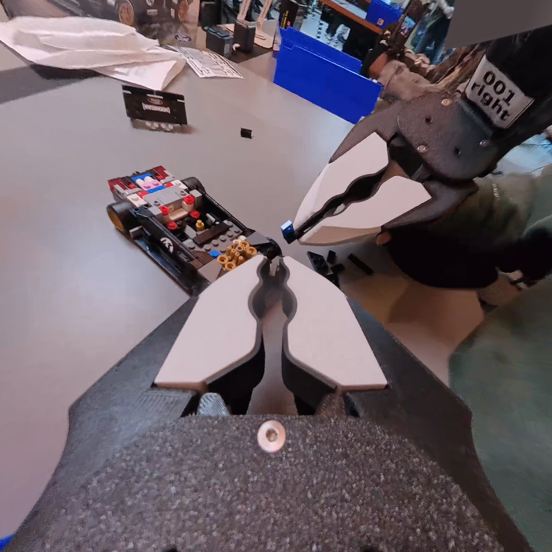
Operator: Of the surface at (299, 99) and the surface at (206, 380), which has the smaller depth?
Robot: the surface at (206, 380)
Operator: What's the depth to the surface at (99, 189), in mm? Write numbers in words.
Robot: two hundred five millimetres
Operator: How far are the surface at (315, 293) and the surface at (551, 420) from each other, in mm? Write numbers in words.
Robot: one hundred ninety-nine millimetres
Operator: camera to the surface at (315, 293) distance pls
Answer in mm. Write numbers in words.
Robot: ninety-seven millimetres
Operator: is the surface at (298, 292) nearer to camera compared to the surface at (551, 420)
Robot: yes
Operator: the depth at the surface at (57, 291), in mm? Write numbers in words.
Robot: one hundred fifty millimetres
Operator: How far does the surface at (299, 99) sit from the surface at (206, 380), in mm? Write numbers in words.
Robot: five hundred ninety-four millimetres
